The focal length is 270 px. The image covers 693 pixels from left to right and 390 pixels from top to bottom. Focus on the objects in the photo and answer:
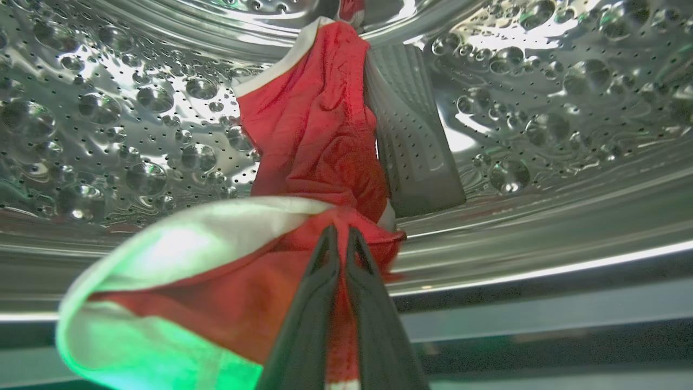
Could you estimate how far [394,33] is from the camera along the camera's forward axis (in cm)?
26.9

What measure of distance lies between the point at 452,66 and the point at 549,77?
79 mm

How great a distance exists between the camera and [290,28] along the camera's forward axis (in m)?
0.261

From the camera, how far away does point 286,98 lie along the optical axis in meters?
0.234

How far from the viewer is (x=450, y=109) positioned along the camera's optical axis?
9.14 inches

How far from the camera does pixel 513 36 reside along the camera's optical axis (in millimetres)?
216

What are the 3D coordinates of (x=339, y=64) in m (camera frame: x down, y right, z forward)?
(-0.130, -0.006, 0.234)

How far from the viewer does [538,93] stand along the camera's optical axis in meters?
0.201

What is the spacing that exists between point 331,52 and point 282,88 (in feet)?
0.181

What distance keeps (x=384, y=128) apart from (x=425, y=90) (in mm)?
53

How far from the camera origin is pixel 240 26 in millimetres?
252

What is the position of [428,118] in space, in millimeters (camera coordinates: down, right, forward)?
(-75, 68, 216)

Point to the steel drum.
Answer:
(108, 135)

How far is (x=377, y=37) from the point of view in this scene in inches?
10.68

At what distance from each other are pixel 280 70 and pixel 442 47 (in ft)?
0.509
